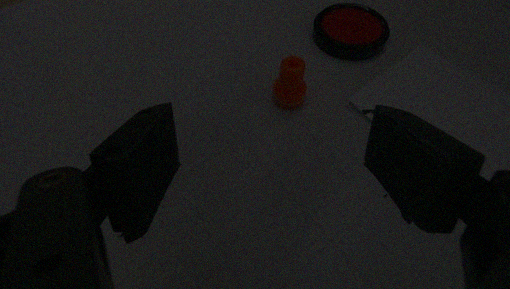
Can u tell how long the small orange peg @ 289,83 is 39mm.
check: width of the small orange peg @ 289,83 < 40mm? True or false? True.
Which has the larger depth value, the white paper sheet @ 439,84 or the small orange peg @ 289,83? The white paper sheet.
